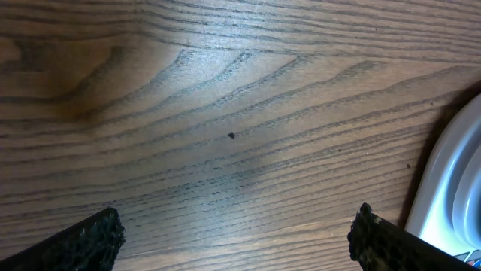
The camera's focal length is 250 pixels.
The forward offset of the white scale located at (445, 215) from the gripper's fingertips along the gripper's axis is 3.2 inches.
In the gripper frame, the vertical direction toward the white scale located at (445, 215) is down.
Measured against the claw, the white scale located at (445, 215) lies right.
